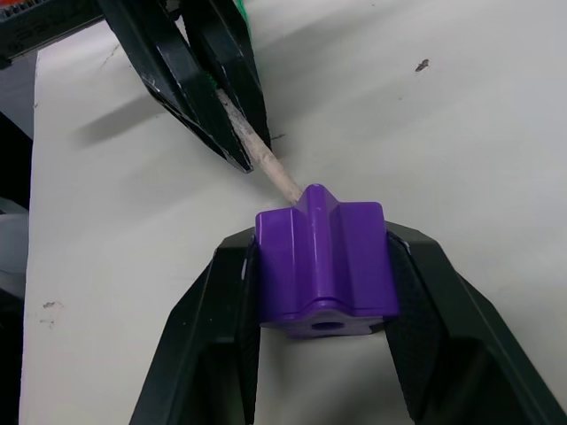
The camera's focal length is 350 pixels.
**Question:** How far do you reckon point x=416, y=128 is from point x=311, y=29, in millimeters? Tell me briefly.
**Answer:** Estimated: 72 mm.

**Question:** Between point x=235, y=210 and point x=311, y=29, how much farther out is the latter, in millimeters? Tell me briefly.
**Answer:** It's 38 mm deeper.

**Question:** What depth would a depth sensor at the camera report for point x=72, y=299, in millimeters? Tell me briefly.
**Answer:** Somewhere near 111 mm.

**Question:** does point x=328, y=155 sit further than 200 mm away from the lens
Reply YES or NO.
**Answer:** NO

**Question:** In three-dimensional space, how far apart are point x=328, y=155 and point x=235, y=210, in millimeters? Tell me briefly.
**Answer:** About 36 mm.

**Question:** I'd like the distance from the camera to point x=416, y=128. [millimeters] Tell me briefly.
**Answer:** Roughly 116 mm from the viewpoint.

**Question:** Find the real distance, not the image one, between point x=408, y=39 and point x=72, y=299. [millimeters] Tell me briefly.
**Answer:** About 156 mm.

